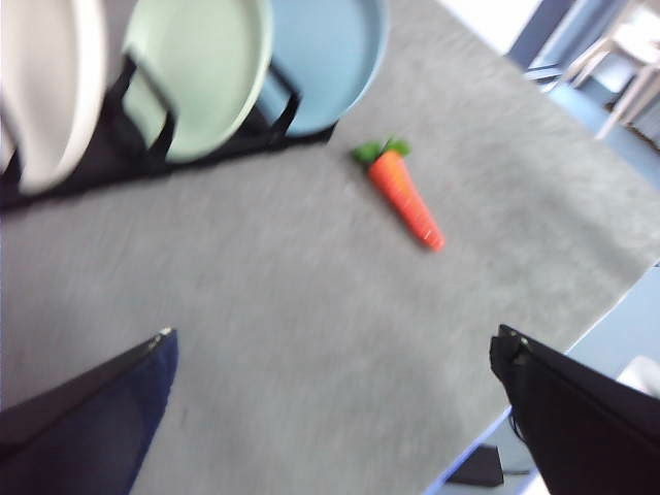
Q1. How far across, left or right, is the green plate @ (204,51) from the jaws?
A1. left 13.3 cm

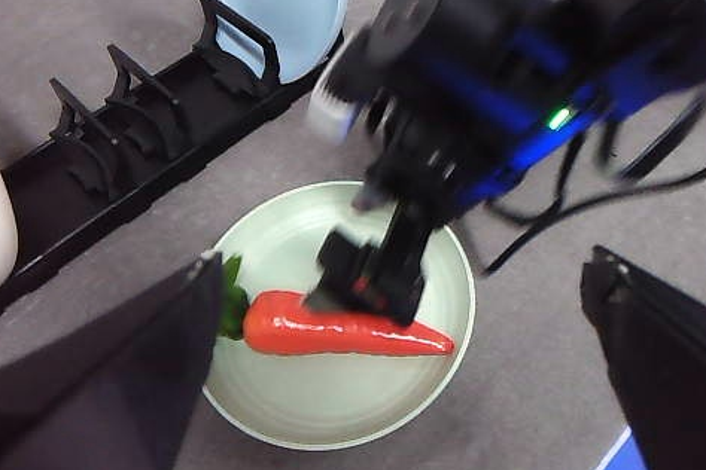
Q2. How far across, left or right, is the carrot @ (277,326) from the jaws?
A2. left 8.4 cm

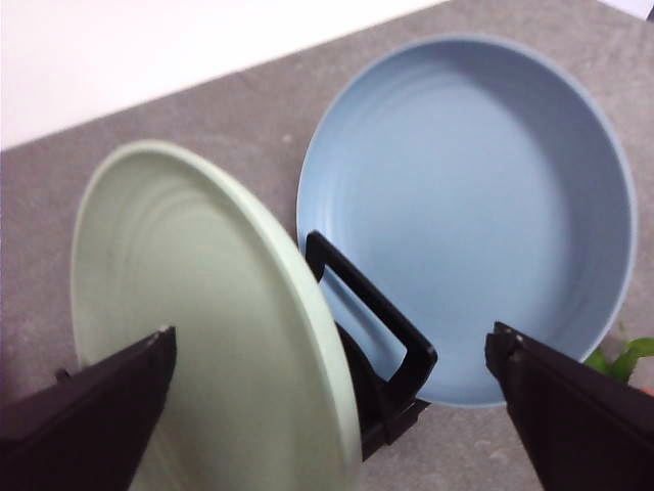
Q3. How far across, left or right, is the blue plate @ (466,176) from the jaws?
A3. right 7.6 cm

